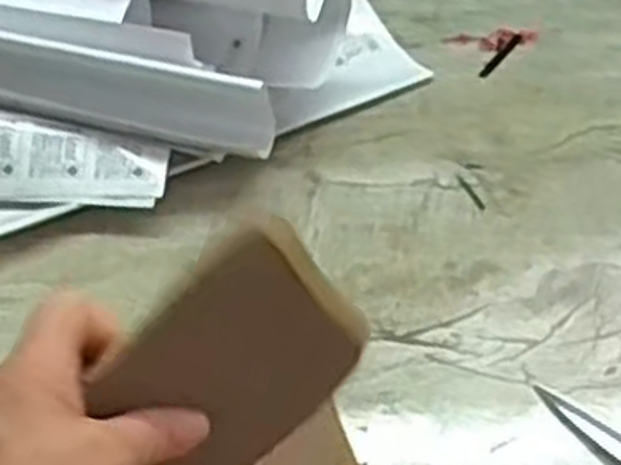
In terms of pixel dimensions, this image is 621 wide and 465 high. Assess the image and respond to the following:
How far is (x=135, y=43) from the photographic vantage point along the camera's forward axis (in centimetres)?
67.6

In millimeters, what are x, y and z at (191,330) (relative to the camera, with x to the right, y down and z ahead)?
(-44, 37, 395)

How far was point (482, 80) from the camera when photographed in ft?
2.52

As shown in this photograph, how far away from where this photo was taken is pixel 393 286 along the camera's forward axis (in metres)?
0.63

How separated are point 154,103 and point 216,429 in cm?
32.4

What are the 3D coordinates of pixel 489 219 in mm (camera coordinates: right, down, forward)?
(111, -7, 671)

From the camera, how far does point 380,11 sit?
83.2 centimetres

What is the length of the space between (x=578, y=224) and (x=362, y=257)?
0.14 meters

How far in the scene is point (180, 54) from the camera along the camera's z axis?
66.4 cm

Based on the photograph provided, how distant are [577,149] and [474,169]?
0.239 feet

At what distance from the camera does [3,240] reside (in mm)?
652

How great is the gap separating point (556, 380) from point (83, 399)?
0.30 metres

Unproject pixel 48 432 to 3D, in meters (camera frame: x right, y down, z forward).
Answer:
(-0.087, 0.067, 0.354)

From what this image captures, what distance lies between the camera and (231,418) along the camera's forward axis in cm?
41.5

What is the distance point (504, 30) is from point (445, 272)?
9.66 inches

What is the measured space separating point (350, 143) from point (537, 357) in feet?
0.68

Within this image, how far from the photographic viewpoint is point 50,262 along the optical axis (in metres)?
0.65

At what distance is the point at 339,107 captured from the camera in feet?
2.44
